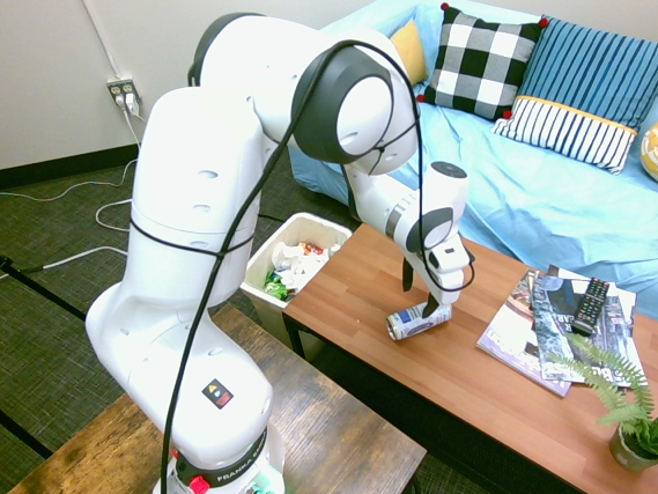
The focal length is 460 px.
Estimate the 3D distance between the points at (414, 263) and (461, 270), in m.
0.124
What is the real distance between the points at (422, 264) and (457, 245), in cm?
9.2
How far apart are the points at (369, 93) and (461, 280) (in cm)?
55.0
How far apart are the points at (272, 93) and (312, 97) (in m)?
0.047
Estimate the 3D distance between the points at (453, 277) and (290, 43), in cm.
56.3
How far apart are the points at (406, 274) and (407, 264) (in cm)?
2.8
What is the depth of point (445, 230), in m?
0.799
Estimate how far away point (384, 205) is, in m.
0.788
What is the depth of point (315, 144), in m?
0.407
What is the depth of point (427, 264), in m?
0.924
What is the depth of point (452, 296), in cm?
88.5
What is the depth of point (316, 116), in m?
0.391
